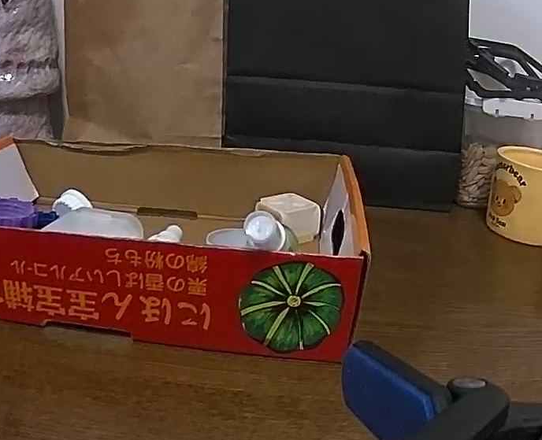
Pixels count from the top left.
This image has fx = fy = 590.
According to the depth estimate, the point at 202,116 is 66.1 cm from the camera.
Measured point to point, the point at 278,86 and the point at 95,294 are 34.4 cm apart.
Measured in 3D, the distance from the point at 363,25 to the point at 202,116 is 21.2 cm.
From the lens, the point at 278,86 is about 60.6 cm away.
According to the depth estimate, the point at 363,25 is 57.9 cm from the camera.
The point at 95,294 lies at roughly 34.0 cm from the camera.
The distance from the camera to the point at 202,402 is 30.3 cm.
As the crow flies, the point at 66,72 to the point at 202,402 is 54.6 cm.
